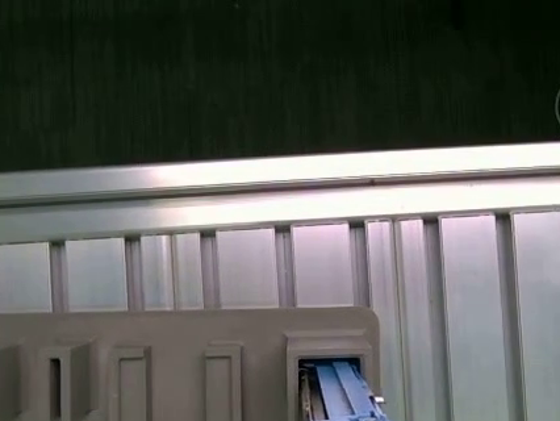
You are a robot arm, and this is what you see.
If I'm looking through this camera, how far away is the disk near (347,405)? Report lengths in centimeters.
16.4 centimeters
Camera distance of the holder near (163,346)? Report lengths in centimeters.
26.4 centimeters
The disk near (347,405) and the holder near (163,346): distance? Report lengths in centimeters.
12.9 centimeters
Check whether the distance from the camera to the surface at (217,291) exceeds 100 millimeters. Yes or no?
yes
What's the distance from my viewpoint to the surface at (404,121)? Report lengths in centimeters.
111.6 centimeters
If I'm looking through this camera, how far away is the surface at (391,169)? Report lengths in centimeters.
27.7 centimeters
